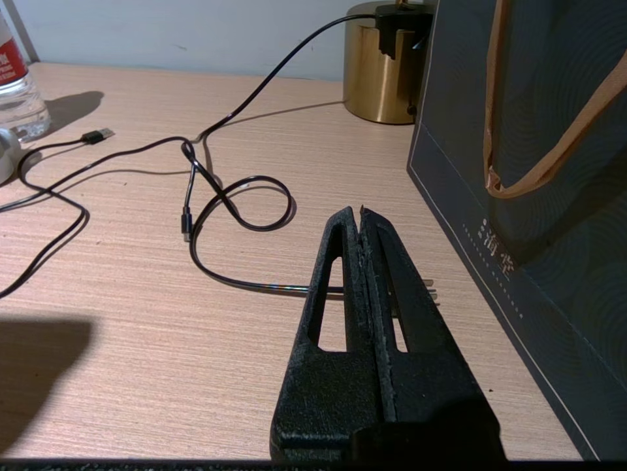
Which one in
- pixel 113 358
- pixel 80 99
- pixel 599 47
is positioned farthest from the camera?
pixel 80 99

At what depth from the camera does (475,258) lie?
322 millimetres

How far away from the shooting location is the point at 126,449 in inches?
9.25

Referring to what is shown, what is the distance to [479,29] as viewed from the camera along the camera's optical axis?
26.8 cm

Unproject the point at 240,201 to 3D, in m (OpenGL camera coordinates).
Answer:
(-0.068, 0.032, -0.399)

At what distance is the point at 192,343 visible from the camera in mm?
284

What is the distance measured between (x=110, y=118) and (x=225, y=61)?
0.19m

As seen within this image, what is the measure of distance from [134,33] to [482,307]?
1.925 ft

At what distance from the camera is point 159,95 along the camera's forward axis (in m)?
0.56

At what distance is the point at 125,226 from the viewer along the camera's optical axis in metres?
0.37

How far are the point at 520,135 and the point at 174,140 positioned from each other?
367mm

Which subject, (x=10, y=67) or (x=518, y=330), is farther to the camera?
(x=10, y=67)

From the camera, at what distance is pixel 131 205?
1.288ft

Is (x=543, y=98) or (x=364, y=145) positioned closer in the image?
(x=543, y=98)

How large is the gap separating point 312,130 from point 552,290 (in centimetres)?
33.1

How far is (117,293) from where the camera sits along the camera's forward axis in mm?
316

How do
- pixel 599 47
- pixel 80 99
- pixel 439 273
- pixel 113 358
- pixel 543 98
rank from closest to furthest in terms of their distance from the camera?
1. pixel 599 47
2. pixel 543 98
3. pixel 113 358
4. pixel 439 273
5. pixel 80 99

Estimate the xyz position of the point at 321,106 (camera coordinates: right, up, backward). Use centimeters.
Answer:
(1.0, 16.4, -53.9)

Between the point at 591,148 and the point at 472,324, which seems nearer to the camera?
the point at 591,148

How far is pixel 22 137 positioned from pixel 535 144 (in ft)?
1.65

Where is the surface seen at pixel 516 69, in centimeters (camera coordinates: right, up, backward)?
(11.6, 9.5, -23.7)

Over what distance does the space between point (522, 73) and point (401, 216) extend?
0.565 ft

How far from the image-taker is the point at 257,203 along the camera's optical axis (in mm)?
395
